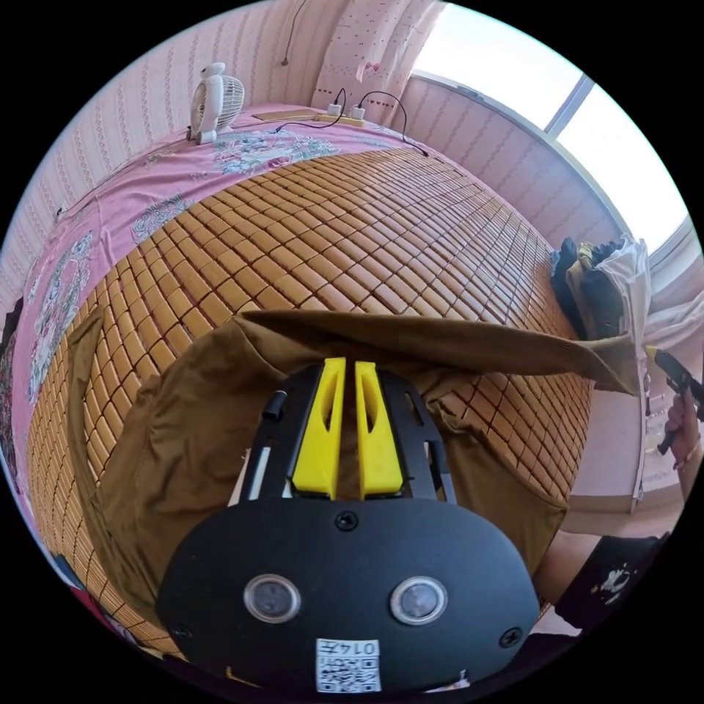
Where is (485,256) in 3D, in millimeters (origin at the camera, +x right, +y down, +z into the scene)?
(252, -197, 317)

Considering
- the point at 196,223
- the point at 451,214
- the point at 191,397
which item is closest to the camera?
the point at 191,397

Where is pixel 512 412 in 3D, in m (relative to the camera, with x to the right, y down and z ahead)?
(0.206, 0.068, 0.215)

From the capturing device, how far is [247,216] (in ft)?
0.740

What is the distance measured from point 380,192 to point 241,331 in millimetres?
351

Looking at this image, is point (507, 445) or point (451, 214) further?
point (451, 214)

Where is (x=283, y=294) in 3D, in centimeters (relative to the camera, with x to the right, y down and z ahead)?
(-7.3, -6.8, 20.0)

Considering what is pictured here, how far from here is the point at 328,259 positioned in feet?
0.747

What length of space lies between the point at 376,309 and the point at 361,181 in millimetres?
303

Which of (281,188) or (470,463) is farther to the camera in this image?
(281,188)

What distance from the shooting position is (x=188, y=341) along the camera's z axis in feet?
0.533

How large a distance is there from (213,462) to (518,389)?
0.361m

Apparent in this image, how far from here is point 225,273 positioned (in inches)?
7.54

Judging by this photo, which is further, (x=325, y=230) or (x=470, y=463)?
(x=325, y=230)

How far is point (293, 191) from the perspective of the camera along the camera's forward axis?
0.264 meters

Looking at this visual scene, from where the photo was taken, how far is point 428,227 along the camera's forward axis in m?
0.299

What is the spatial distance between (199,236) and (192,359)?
18.2 cm

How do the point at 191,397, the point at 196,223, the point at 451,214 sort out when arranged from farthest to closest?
the point at 451,214 → the point at 196,223 → the point at 191,397

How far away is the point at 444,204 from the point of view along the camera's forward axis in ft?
1.153

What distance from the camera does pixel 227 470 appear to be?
0.141m

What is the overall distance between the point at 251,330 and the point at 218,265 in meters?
0.105

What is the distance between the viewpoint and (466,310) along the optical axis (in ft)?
0.825

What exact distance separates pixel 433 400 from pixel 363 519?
0.568 ft
